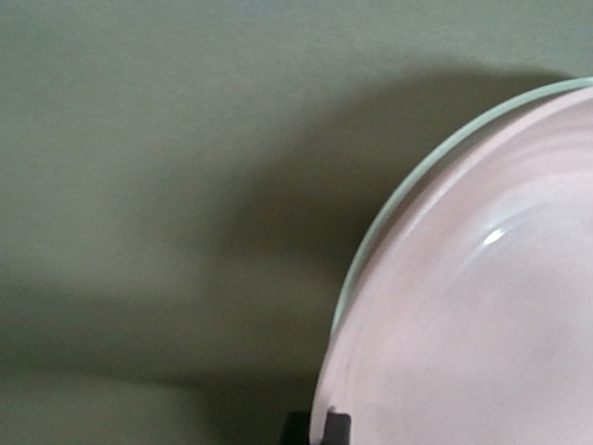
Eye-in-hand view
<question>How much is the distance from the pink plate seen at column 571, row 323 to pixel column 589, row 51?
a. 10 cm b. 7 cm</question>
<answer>a. 10 cm</answer>
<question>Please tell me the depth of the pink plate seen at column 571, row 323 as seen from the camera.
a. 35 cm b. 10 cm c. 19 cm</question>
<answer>c. 19 cm</answer>
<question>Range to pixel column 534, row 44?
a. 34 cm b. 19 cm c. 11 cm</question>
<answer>b. 19 cm</answer>
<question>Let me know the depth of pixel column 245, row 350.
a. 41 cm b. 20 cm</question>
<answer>b. 20 cm</answer>
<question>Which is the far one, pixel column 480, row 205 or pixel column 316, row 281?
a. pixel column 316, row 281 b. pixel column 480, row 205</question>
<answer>a. pixel column 316, row 281</answer>
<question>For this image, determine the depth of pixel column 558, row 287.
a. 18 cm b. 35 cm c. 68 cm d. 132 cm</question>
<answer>a. 18 cm</answer>
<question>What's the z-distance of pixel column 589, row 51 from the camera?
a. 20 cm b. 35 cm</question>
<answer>a. 20 cm</answer>
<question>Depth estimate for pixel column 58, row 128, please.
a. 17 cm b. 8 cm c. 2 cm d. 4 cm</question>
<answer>a. 17 cm</answer>
